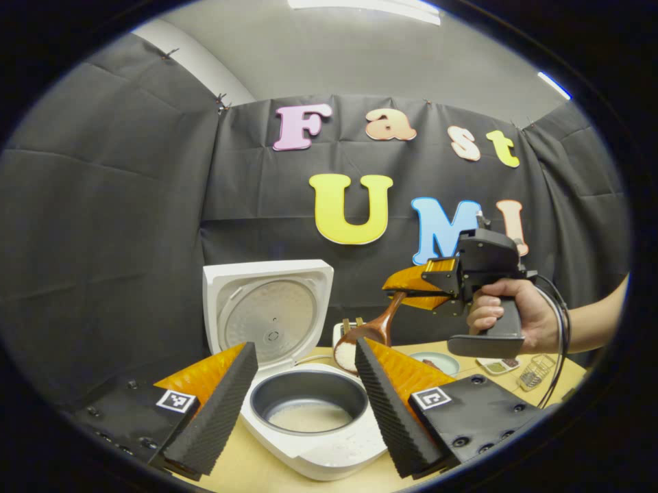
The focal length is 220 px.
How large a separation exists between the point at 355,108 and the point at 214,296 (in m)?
1.150

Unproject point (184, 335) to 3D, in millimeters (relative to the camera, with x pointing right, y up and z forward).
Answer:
(-597, -427, 697)

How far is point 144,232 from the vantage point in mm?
571

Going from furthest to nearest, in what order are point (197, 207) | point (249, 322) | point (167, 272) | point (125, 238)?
point (197, 207), point (167, 272), point (125, 238), point (249, 322)

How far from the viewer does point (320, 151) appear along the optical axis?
919mm

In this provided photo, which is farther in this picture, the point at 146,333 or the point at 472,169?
the point at 472,169

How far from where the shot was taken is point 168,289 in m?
0.663

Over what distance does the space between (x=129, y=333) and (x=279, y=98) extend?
146.2 cm

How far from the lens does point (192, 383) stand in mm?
72

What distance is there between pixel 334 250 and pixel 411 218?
366 millimetres

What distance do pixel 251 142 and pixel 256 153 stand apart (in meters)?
0.089

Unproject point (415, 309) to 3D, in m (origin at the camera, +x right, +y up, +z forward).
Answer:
(0.376, -0.303, 0.853)

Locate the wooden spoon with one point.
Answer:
(369, 331)

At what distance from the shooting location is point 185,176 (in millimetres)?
759

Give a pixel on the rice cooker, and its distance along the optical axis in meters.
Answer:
[301, 383], 0.403 meters

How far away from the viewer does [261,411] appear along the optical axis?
1.005ft

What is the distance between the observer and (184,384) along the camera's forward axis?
0.069 metres

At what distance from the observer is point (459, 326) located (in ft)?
2.717

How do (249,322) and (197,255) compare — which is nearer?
(249,322)
